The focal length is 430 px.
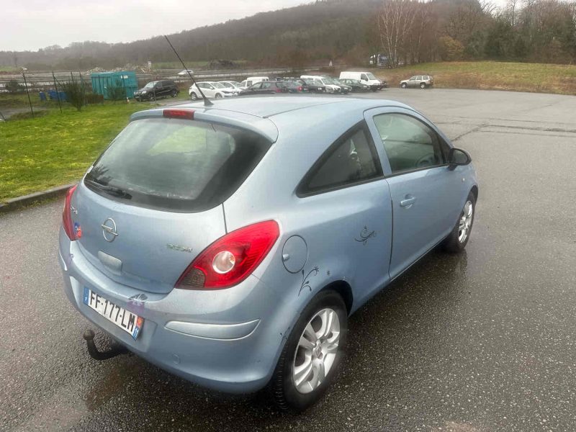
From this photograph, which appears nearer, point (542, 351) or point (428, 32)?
point (542, 351)

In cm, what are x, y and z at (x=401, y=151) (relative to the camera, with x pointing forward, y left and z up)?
(312, -82, 47)

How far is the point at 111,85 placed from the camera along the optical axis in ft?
110

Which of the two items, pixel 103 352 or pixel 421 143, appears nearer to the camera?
pixel 103 352

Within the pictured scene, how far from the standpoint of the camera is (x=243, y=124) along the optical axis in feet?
7.27

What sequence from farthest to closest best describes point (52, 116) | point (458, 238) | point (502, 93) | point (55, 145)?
point (502, 93) → point (52, 116) → point (55, 145) → point (458, 238)

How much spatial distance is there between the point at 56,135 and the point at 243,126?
13.0 metres

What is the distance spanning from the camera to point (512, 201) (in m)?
6.15

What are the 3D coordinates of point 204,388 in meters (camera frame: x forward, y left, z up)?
(2.51, 0.49, -1.01)

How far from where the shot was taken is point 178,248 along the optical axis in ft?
6.42

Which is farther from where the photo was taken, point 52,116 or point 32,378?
point 52,116

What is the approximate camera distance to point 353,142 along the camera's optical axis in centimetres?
263

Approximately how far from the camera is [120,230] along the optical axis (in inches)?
84.2

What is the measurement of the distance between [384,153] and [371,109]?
1.06 feet

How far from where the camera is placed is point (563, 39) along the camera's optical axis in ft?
200

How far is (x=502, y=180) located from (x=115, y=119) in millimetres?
15029

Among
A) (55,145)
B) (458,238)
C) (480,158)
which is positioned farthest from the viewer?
(55,145)

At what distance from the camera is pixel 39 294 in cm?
361

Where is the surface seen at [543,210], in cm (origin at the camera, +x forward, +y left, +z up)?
(575, -341, 7)

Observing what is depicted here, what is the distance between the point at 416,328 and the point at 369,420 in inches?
39.1

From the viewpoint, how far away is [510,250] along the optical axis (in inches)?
175

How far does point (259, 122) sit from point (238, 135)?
5.9 inches

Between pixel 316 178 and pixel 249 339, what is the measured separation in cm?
90
